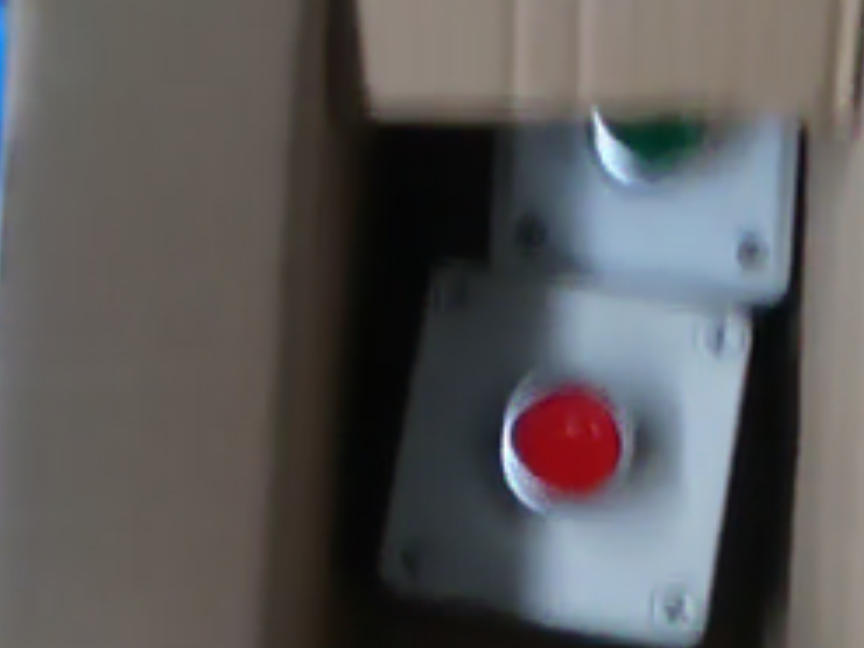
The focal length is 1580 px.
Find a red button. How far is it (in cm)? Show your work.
Pixel: (564, 436)
Endpoints: (532, 401), (611, 481)
Span in the image = sqrt((611 - 532)^2 + (481 - 401)^2) = 112 px
Actual span ≈ 2.4 cm
Depth = focal length * actual span / span in the image = 1580 * 2.4 / 112 = 33.9 cm
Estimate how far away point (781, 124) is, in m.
0.36
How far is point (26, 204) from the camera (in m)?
0.28
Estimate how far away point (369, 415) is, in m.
0.38
